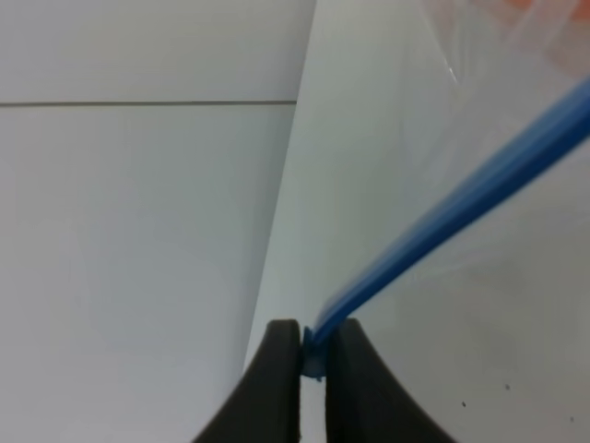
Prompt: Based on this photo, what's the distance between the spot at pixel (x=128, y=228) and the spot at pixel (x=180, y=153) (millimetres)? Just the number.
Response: 69

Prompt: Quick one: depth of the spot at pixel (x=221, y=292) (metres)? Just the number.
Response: 0.48

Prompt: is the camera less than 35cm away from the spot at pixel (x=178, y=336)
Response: No

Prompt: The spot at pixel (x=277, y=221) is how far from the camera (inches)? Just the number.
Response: 18

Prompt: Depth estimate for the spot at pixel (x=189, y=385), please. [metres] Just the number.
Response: 0.53

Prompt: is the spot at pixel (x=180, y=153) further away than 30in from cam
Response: No

